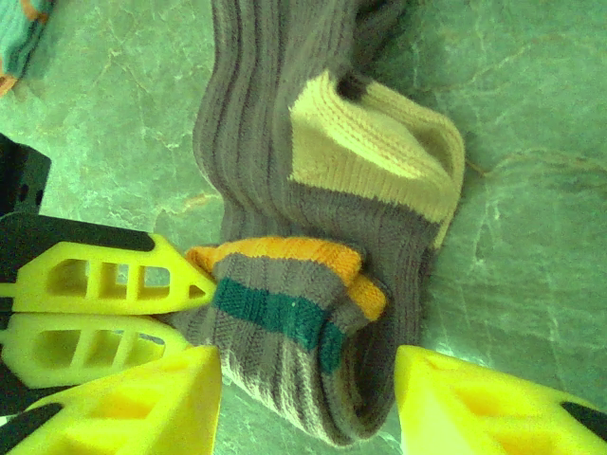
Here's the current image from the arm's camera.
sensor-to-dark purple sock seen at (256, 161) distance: 12.2 cm
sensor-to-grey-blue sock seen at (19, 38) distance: 25.7 cm
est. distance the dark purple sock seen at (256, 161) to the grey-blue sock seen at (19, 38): 25.3 cm
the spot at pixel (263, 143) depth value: 12.0 cm
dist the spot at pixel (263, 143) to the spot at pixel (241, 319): 5.6 cm
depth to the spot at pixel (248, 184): 12.5 cm
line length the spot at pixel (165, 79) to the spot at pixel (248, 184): 8.8 cm
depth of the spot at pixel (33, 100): 28.1 cm
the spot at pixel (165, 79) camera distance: 17.5 cm
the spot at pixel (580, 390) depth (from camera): 8.8 cm
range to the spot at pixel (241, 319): 10.9 cm
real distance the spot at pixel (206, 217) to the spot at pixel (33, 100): 21.9 cm
